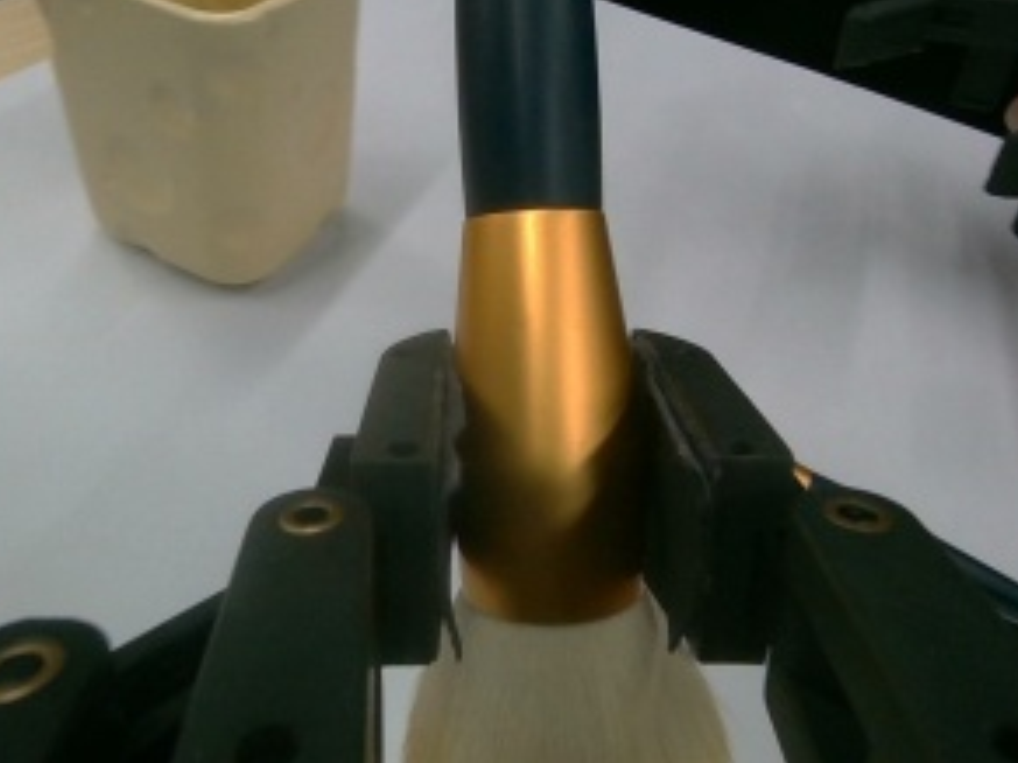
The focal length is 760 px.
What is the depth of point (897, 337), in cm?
33.8
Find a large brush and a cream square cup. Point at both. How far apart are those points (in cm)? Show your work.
Large brush: at (568, 687), depth ≈ 7.1 cm
Cream square cup: at (197, 15), depth ≈ 20.9 cm
Gap in the image plane ≈ 15.0 cm
Depth gap = 20.9 - 7.1 = 13.8 cm
Straight-line distance = √(gap in the image plane² + depth gap²) = √(15.0² + 13.8²) = 20.4 cm
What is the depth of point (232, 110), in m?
0.229
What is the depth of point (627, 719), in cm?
7.1
